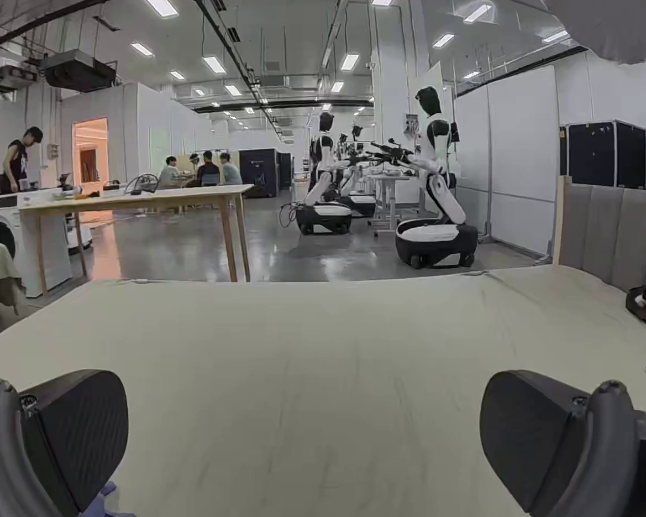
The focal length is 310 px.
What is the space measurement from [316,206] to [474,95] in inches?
94.50

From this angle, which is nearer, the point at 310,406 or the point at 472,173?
the point at 310,406

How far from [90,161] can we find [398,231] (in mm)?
7294

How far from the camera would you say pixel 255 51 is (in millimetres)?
7383

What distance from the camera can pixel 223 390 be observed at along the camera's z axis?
1.815ft

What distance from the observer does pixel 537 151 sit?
238.1 centimetres

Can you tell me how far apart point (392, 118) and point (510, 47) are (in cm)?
553.5

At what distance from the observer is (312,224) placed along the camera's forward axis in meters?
3.896

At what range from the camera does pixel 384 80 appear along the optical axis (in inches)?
209.99

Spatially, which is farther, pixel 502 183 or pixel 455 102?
pixel 455 102

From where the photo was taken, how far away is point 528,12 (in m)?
5.107

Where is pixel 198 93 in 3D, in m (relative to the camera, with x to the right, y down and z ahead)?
(-3.451, -4.524, 7.411)

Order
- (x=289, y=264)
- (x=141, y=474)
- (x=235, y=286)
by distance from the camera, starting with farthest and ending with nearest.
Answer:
1. (x=289, y=264)
2. (x=235, y=286)
3. (x=141, y=474)

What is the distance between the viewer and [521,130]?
2.525m

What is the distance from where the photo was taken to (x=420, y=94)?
2.398m

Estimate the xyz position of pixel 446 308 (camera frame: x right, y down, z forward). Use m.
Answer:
(0.364, 0.153, 0.887)

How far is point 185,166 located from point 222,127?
7.764 feet

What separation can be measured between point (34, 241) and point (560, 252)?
328.7 centimetres

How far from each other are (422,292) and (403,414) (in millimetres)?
580

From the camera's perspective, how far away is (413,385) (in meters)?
0.561

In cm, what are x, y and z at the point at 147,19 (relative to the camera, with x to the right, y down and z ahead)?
(-423.1, -566.9, 525.8)

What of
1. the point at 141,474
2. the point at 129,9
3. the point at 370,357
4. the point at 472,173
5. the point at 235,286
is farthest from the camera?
the point at 129,9

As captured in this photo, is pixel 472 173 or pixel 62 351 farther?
pixel 472 173
